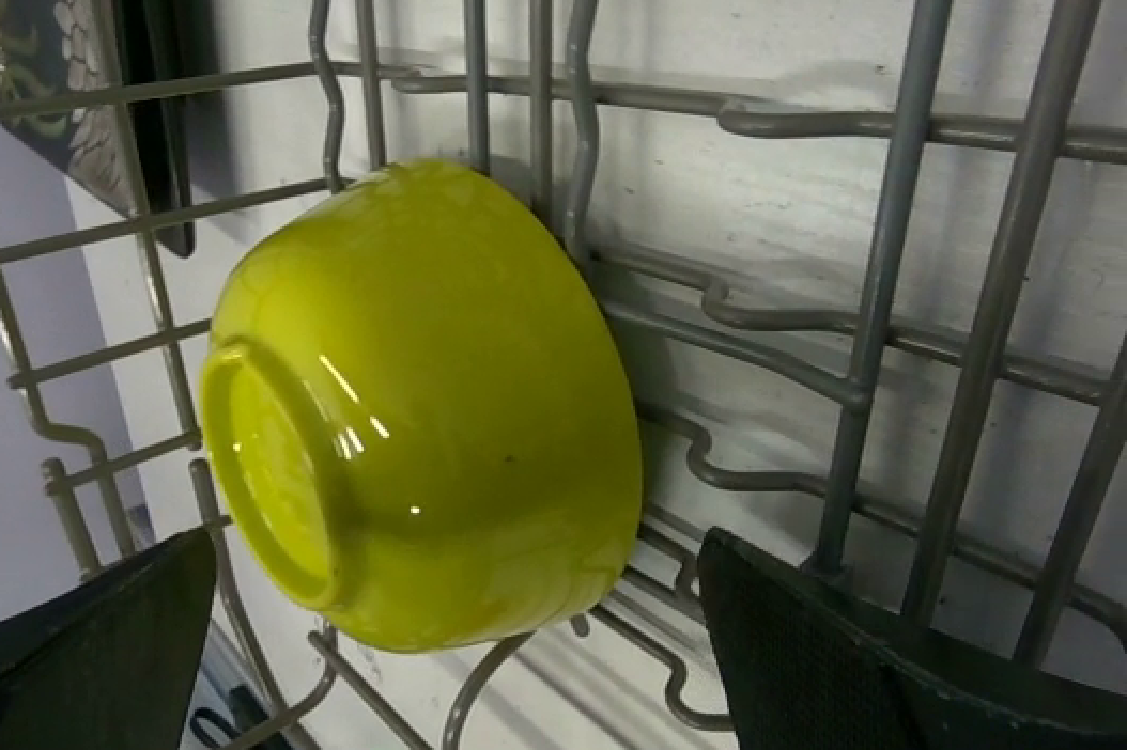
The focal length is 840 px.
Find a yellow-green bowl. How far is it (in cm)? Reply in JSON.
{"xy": [415, 404], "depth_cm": 14.2}
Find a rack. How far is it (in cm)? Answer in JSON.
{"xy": [1038, 137], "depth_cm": 9.7}
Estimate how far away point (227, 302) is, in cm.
17.4
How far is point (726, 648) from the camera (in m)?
0.134
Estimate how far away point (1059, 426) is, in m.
0.107
